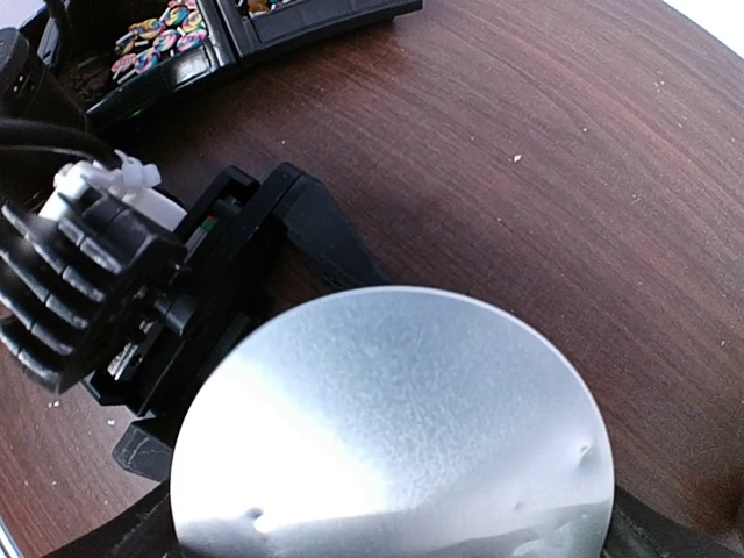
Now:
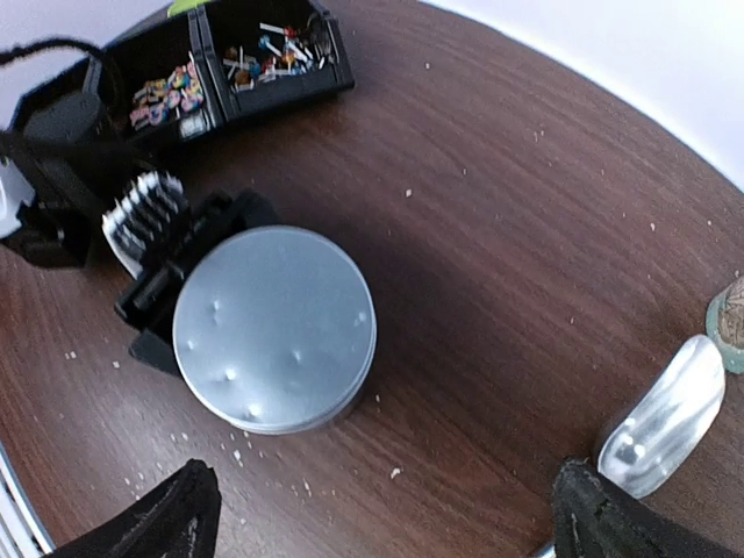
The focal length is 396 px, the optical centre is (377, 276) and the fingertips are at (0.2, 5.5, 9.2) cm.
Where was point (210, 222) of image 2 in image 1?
[223, 225]
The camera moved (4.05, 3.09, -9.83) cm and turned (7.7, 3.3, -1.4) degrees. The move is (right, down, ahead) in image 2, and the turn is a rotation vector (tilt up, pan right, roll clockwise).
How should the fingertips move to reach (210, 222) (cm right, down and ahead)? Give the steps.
In image 1: (223, 225)
Lens distortion: small
Without the rotation = (223, 225) rotated by (-7.7, -3.3, 1.4) degrees = (198, 274)
Disparity in y = 274 - 222 = 52 px
Pixels from centre = 274 - 276 = -2 px
Depth = (focal length · move down - pixels from centre · move ahead) / disparity = (396 · 3.09 - (-2) · (-9.83)) / 52 = (1223.64 - 19.66) / 52 = 1203.98 / 52 = 23.2 cm
Right of the camera ≈ -10.4 cm
Down from the camera ≈ -3.4 cm
Offset = (right, down, depth) - fingertips = (-10.4, -3.4, 23.2) - (0.2, 5.5, 9.2) = (-10.6, -8.9, 14.0) cm
If I closed now, would that point be between the fingertips? no
